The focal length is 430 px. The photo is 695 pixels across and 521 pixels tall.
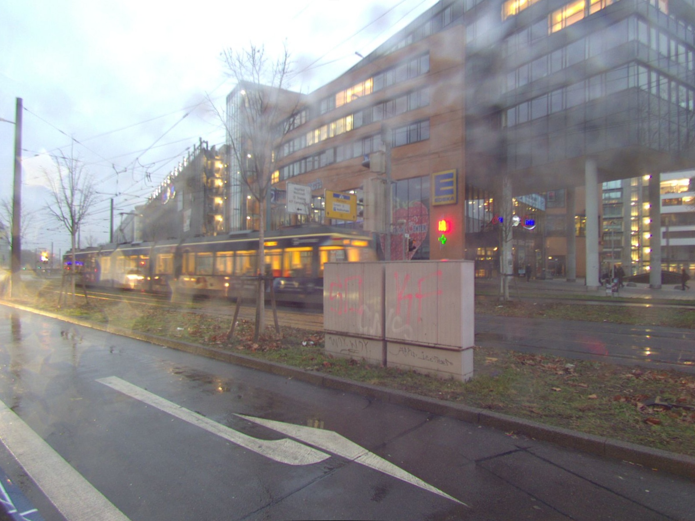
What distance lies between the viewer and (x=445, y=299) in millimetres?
5404

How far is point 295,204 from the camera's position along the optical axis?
30311 millimetres

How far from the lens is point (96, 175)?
661 inches

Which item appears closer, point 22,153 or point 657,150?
point 22,153

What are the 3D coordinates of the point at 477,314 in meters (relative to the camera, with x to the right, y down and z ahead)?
(1.62, 0.66, 5.49)

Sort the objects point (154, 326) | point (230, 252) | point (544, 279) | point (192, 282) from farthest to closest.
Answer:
point (544, 279) → point (192, 282) → point (230, 252) → point (154, 326)

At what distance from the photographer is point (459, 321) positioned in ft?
17.3

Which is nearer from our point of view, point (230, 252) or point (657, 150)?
point (230, 252)

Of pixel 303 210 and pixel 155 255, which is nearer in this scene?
pixel 155 255

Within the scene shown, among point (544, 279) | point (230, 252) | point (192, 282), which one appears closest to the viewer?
point (230, 252)

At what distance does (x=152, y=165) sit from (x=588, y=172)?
1185 inches

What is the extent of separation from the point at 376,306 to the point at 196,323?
7.28m

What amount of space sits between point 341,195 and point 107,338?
2620 centimetres

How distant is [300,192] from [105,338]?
74.1ft

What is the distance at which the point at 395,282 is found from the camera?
590 centimetres

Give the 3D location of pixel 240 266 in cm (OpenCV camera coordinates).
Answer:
(-505, 27, 2035)

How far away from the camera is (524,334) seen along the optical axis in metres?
10.6

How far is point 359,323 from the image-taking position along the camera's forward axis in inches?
246

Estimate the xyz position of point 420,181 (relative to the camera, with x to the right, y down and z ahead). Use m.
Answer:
(7.08, -7.48, 42.18)

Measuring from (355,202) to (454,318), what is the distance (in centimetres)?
3025

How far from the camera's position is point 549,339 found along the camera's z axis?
1014cm

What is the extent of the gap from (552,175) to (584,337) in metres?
33.6

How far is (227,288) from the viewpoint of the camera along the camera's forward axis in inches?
826
